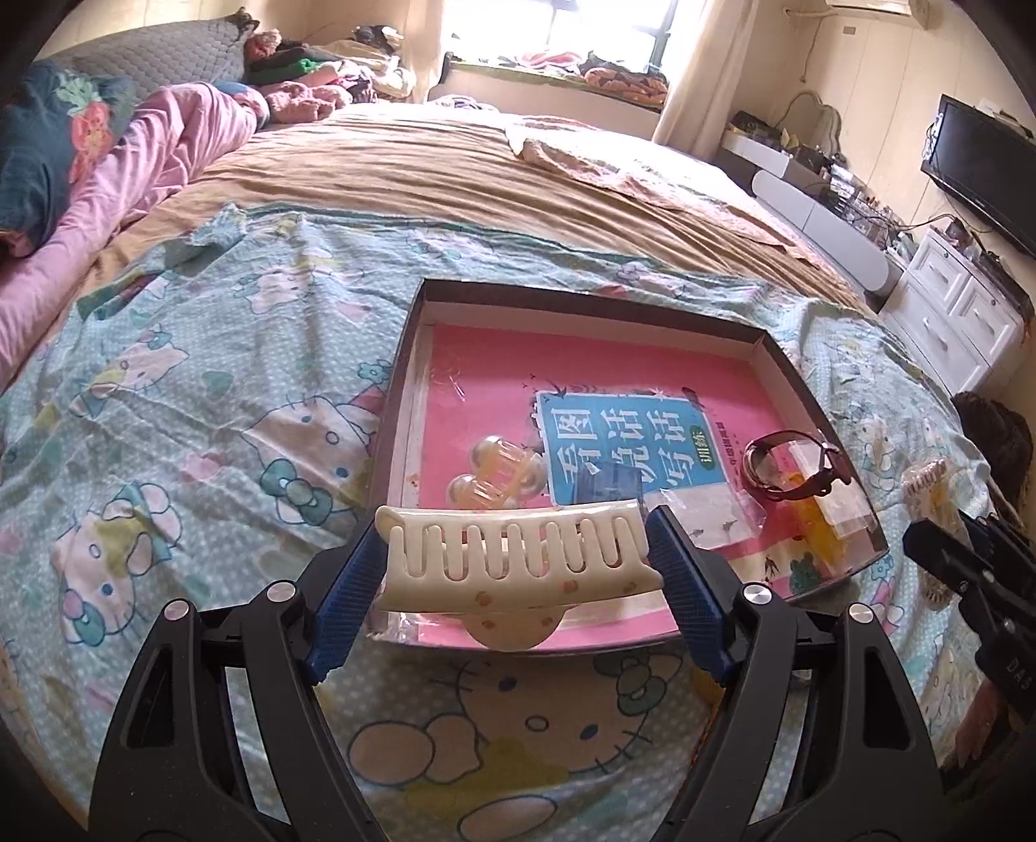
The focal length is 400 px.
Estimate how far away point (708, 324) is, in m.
0.307
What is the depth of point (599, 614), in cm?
16.5
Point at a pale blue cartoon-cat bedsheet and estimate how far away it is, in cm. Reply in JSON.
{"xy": [195, 402], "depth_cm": 20.1}
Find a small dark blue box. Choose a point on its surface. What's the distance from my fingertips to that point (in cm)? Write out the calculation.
Where the fingertips would meet: at (516, 517), depth ≈ 13.1 cm
Small dark blue box: at (606, 483), depth ≈ 18.5 cm
Ahead = object depth - fingertip depth = 18.5 - 13.1 = 5.4 cm
Right of the fingertips ≈ 4.3 cm
Down from the fingertips ≈ -0.2 cm
Straight-line distance = sqrt(ahead^2 + right^2 + down^2) = sqrt(5.4^2 + 4.3^2 + (-0.2)^2) = 6.9 cm
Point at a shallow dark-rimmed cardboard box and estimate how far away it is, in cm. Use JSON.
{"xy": [787, 366], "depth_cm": 28.6}
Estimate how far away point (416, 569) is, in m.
0.084
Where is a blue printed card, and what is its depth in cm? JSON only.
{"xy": [632, 444], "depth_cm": 23.7}
